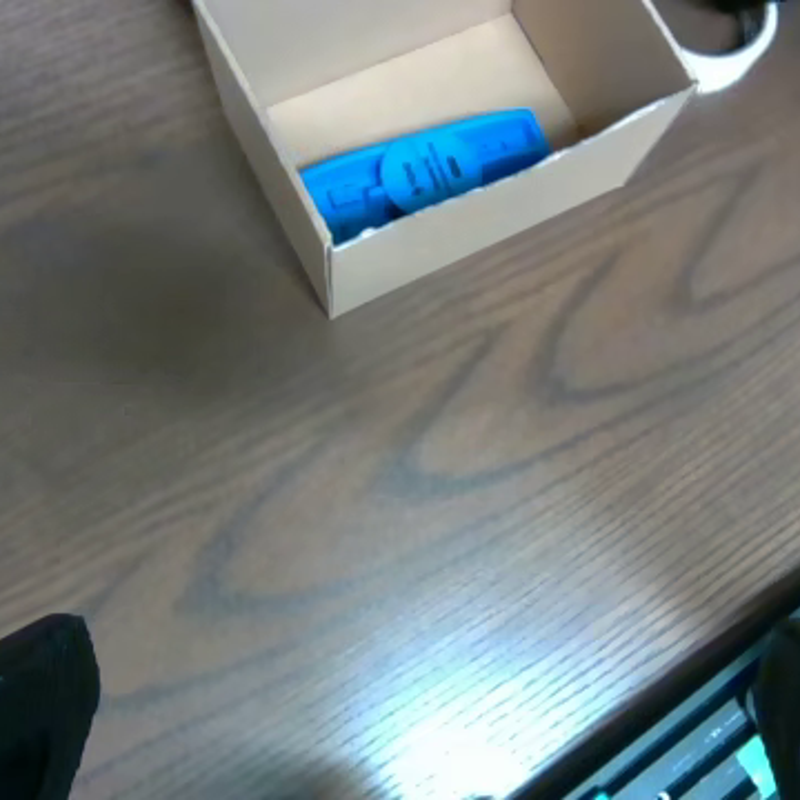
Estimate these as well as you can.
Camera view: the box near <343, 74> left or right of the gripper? left
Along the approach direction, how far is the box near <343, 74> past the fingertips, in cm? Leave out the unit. 38.8
